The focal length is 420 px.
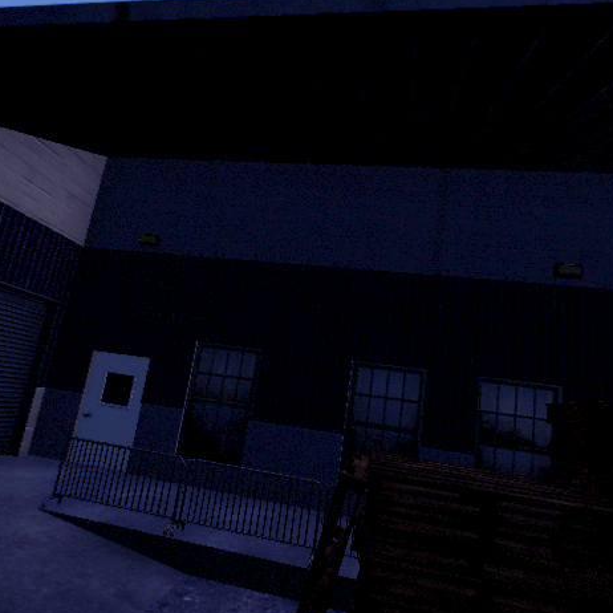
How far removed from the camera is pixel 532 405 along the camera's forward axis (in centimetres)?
811

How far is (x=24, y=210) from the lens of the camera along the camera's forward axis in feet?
29.5

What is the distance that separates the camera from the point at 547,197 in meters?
8.89

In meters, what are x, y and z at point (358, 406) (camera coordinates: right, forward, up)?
(1.09, 8.70, -2.07)

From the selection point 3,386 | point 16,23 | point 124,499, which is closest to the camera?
point 16,23

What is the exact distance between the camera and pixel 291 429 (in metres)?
8.69

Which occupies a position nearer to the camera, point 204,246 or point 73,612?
point 73,612

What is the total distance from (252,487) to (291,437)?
1263 mm

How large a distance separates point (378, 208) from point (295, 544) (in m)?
6.87

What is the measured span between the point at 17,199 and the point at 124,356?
3893mm

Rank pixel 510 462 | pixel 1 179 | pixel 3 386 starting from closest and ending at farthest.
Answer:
pixel 510 462, pixel 1 179, pixel 3 386

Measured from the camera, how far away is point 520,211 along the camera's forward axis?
892 centimetres

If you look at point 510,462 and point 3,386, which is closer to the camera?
point 510,462

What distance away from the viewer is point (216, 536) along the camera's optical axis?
19.6ft

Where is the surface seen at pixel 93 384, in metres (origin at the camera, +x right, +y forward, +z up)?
(-4.91, 9.85, -1.80)

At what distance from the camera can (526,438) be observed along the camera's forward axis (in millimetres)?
7992

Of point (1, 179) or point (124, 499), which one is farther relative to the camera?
point (1, 179)

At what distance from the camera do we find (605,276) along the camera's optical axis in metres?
8.30

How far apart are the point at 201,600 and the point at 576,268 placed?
845cm

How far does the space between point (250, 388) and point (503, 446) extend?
17.1 feet

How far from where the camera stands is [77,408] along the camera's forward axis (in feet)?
31.8

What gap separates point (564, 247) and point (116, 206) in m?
10.4

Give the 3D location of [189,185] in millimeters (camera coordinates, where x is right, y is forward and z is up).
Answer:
(-2897, 10597, 2999)
